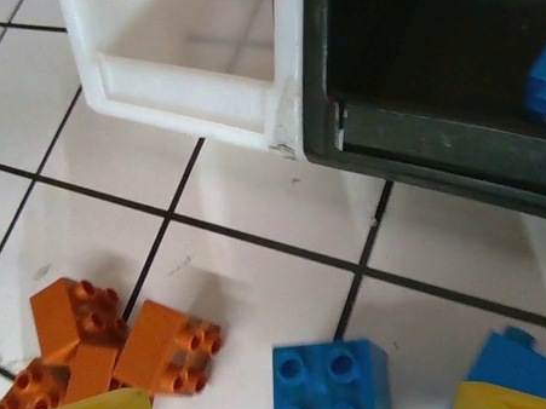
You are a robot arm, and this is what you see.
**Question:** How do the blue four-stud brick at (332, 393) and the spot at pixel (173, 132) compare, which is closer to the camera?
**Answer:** The blue four-stud brick at (332, 393).

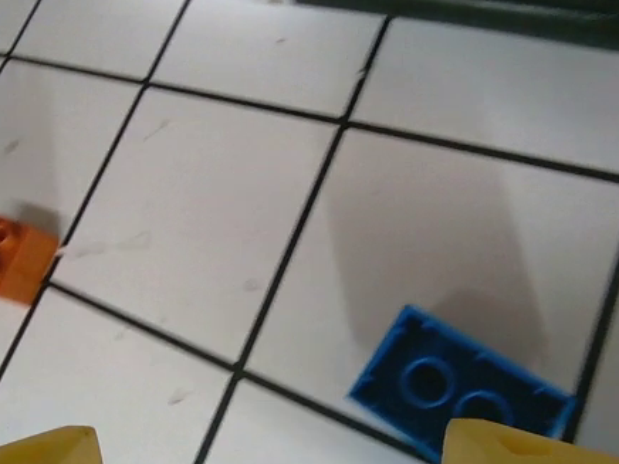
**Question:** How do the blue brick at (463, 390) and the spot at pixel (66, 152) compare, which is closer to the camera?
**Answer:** The blue brick at (463, 390).

